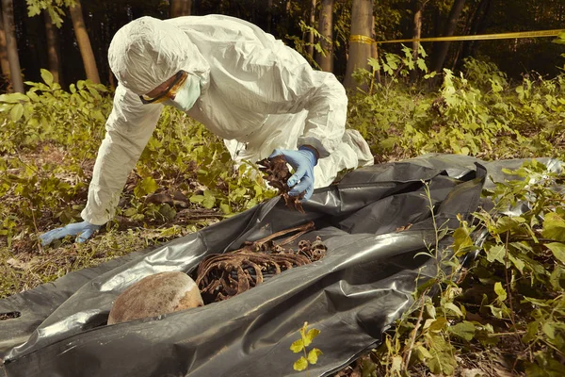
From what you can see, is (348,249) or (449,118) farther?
(449,118)

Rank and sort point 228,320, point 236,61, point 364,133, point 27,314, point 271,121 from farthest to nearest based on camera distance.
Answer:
point 364,133 > point 271,121 > point 236,61 > point 27,314 > point 228,320

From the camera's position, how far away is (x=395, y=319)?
4.35ft

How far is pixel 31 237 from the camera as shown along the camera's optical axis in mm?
2602

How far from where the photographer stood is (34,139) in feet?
14.6

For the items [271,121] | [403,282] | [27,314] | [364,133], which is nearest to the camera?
[403,282]

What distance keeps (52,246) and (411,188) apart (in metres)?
2.06

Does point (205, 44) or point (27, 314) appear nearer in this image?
point (27, 314)

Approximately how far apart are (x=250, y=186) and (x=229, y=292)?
1.13 meters

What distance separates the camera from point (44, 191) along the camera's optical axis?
271 cm

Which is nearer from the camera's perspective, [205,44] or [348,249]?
[348,249]

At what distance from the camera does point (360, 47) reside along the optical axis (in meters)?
5.47

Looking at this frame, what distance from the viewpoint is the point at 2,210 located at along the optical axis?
284cm

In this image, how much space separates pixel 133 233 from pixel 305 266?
1.42 m

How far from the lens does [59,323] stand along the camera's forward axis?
149 centimetres

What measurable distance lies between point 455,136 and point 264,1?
7.40 m

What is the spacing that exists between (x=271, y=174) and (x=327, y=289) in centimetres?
72

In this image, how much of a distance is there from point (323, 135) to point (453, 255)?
93cm

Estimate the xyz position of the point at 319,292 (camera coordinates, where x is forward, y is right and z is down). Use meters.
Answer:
(1.42, 0.12, 0.34)

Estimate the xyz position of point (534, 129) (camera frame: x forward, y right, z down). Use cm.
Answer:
(421, 242, -56)

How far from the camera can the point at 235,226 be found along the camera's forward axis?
7.02 feet

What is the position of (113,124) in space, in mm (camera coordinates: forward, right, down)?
(2473, -952, -358)

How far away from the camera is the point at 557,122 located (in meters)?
3.60
